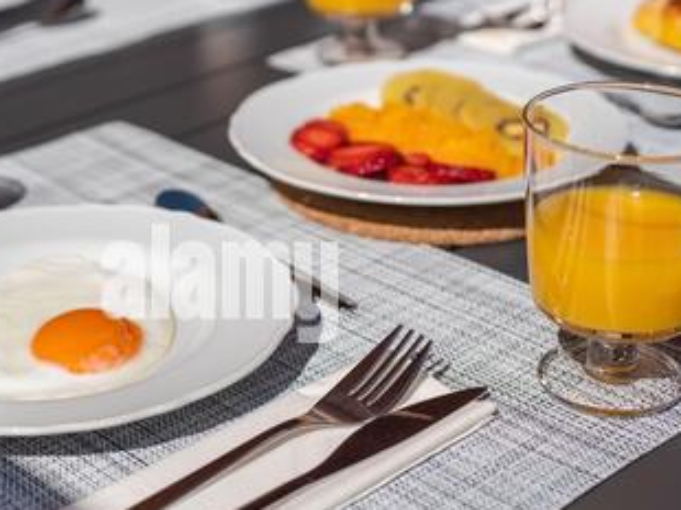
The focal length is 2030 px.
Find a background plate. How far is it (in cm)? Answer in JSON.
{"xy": [365, 82], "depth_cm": 121.9}
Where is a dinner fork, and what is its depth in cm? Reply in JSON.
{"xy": [324, 414], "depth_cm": 88.5}
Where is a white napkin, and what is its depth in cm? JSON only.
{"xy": [216, 504], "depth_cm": 83.5}
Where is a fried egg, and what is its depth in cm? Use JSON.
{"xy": [49, 335], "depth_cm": 93.7}
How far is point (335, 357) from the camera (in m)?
0.95
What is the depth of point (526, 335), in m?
0.97
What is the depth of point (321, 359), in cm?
95.1
